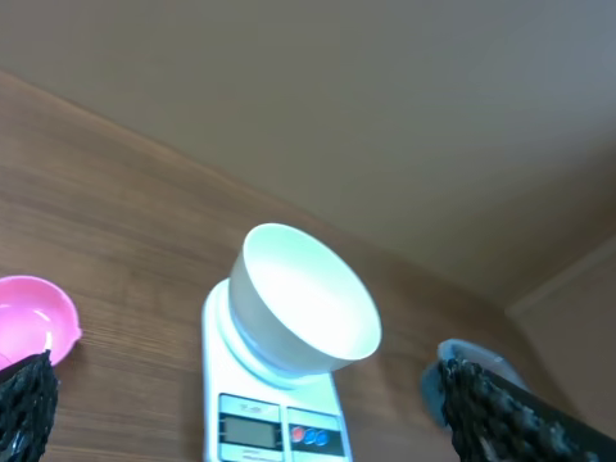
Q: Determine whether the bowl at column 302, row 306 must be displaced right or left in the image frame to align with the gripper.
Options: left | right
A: left
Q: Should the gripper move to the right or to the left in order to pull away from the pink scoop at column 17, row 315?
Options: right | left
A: right
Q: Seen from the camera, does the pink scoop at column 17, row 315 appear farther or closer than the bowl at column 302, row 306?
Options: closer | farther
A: closer
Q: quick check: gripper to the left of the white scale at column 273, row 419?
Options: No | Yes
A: Yes
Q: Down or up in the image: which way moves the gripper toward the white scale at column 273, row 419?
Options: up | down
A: down
